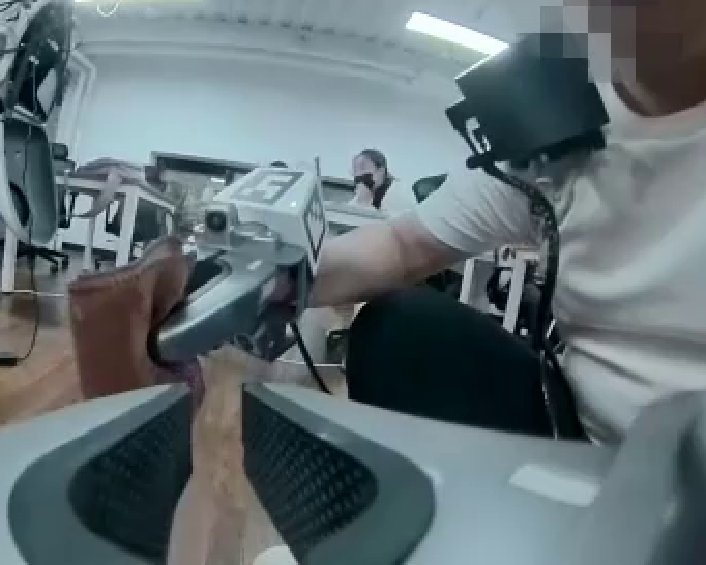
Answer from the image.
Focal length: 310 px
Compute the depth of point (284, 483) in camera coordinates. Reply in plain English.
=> From where the picture was taken, point (284, 483) is about 9.0 cm away.
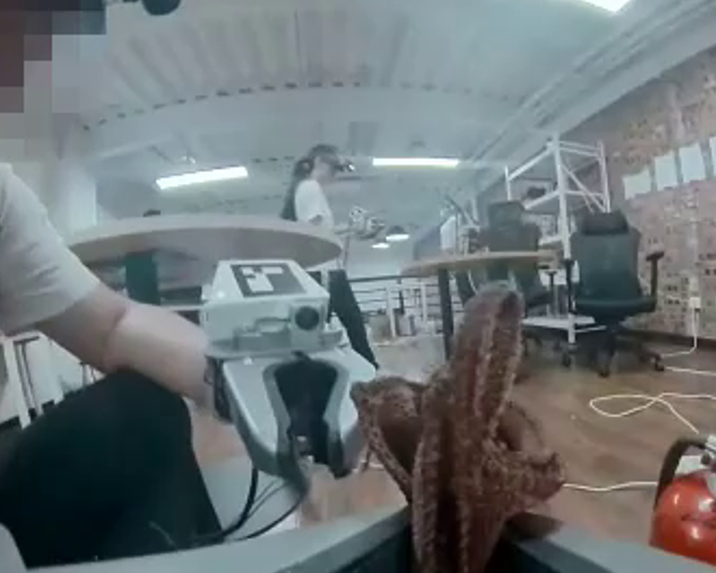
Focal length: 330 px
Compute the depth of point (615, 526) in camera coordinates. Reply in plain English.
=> From where the picture was taken, point (615, 526) is about 43.3 cm away.
